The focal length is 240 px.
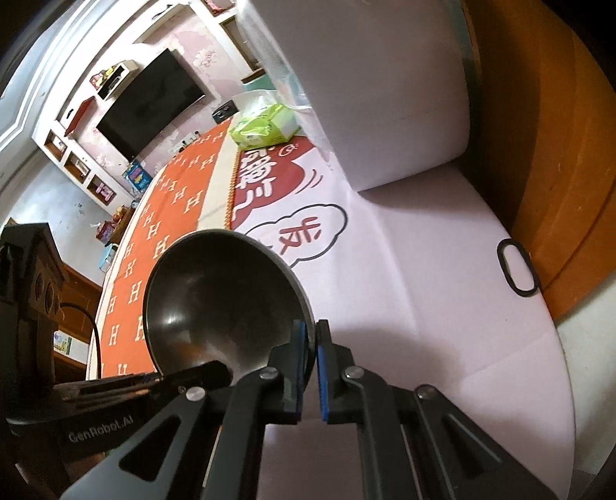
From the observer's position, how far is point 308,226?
251 millimetres

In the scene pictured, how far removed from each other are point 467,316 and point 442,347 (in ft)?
0.10

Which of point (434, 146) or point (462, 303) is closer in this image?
point (462, 303)

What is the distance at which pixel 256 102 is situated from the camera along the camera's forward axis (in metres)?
0.37

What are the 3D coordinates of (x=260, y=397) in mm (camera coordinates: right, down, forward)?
(-15, 40, 63)

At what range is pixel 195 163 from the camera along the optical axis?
22.79 inches

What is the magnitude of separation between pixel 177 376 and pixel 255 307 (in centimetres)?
6.4

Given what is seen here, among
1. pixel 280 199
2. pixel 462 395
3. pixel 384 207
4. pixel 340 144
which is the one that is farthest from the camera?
pixel 280 199

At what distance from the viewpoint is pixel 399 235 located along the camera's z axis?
19.8 cm

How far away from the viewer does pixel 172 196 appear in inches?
20.69

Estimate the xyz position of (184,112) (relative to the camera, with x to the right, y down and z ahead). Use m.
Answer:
(-1.119, -1.381, 1.571)

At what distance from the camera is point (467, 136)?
161 mm

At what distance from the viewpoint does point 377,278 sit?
0.19 meters

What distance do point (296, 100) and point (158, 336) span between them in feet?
0.68

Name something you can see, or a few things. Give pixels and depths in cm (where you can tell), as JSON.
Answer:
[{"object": "white printed mat", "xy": [404, 269], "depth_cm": 18.1}, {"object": "black ring", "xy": [516, 267]}]

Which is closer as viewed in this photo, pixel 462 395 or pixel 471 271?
pixel 462 395

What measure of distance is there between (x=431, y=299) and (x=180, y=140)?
242.9 centimetres

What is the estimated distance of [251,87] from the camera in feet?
1.30
